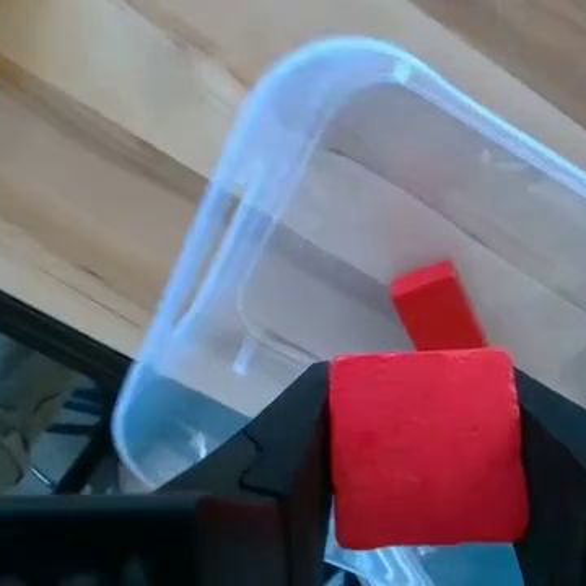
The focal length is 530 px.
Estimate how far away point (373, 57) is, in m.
0.173
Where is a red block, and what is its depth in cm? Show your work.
Location: (425, 443)
Opposite edges: (422, 353), (433, 544)
Size in pixels = √((433 − 422)² + (544 − 353)²) = 191 px
True size ≈ 2.9 cm
Distance from the camera = focal length × true size / size in pixels = 530 × 2.9 / 191 = 8.0 cm
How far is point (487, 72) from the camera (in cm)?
17.3
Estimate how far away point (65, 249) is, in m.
0.213
